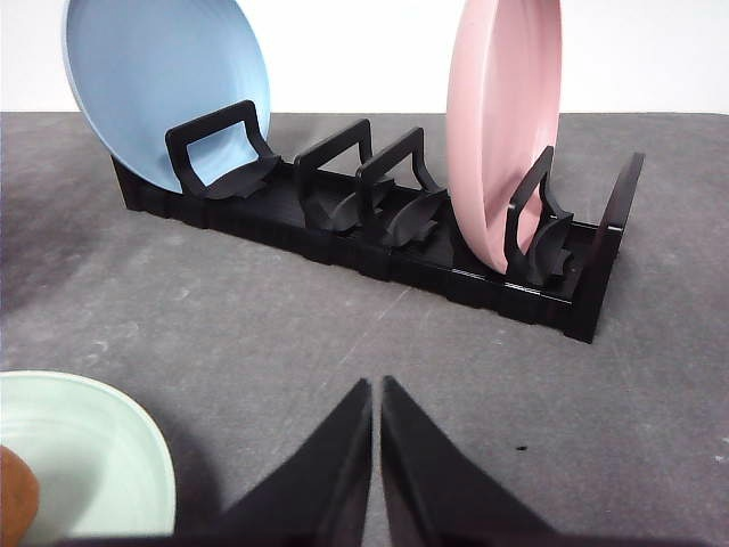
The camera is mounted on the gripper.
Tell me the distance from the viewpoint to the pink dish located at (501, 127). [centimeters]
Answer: Roughly 36.8cm.
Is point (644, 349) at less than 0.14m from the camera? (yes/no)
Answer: No.
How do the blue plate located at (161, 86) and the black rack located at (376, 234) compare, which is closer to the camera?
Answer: The black rack is closer.
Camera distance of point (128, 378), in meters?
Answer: 0.292m, roughly.
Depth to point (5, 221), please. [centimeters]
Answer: Somewhere near 44.8cm.
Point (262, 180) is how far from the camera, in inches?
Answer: Maybe 19.1in.
